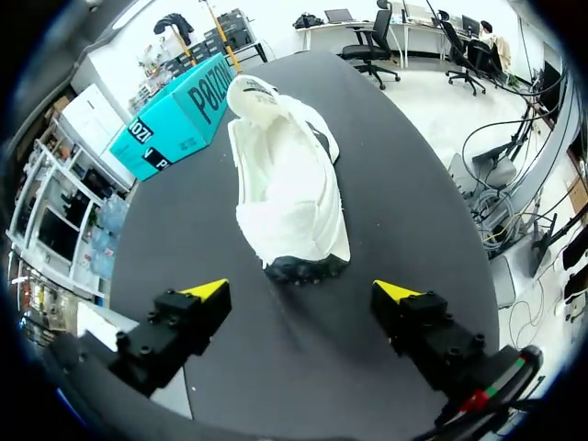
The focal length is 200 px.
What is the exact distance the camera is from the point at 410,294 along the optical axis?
77 millimetres

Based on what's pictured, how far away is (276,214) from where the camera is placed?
0.377ft

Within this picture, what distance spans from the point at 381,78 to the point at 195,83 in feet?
7.773

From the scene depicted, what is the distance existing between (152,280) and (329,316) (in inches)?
11.37

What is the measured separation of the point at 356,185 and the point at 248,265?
0.543 feet

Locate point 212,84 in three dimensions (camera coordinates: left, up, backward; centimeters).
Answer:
(23.6, 36.5, -40.5)

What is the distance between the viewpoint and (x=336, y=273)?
190mm

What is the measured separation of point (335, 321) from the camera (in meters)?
0.167

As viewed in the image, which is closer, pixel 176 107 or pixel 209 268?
pixel 209 268

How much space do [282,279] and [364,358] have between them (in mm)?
121

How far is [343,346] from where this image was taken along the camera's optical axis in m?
0.152

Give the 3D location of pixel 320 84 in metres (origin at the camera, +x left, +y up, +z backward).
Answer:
(-0.055, 0.331, -0.406)

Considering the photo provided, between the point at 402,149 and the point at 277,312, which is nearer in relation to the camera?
the point at 277,312

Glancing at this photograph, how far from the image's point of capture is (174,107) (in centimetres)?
28.0

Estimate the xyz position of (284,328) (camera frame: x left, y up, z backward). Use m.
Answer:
(0.014, -0.116, -0.176)

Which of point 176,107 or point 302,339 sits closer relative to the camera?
point 302,339

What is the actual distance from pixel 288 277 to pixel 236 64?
2.741 meters

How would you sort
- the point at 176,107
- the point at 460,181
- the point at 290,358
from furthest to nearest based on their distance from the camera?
the point at 460,181, the point at 176,107, the point at 290,358

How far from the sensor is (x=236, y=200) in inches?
10.87

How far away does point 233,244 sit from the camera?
0.240 m

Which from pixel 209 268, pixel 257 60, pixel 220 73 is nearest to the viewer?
pixel 209 268

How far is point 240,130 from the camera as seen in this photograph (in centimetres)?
17.2

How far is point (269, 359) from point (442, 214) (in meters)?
0.254
